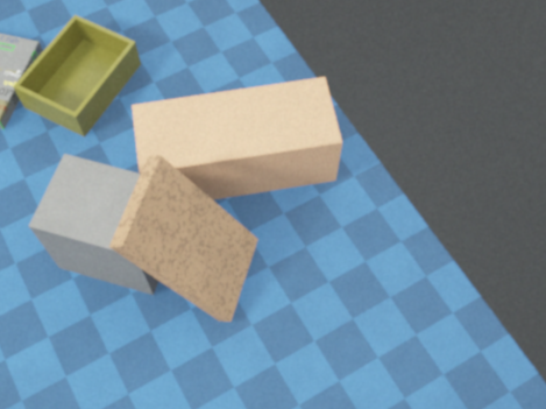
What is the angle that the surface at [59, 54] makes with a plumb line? 0°
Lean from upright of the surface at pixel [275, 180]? 0°
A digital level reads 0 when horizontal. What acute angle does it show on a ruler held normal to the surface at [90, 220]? 90°
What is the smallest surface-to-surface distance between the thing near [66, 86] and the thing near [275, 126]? 5.7 cm
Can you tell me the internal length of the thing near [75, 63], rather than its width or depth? 9.4 cm
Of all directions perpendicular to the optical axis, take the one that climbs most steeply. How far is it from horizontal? 27°
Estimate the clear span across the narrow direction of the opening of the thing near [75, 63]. 6.6 cm
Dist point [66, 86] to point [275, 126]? 23.9 cm
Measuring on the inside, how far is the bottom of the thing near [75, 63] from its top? 3.2 cm
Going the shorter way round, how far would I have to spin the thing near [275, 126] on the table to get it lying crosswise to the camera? 10°
